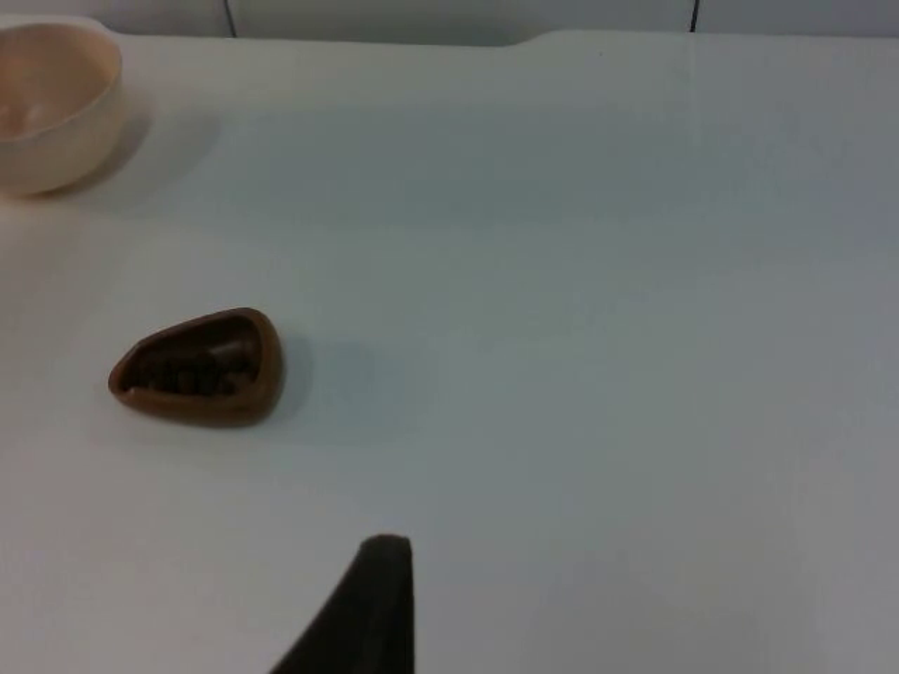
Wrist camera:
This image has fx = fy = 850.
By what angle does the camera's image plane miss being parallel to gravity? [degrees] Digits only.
49
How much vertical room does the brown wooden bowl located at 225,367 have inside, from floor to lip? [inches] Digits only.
0.8
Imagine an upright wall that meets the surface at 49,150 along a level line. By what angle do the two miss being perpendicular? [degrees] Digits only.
74
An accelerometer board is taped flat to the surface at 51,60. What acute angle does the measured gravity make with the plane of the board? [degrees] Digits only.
14
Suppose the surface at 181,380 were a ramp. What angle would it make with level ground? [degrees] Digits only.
14
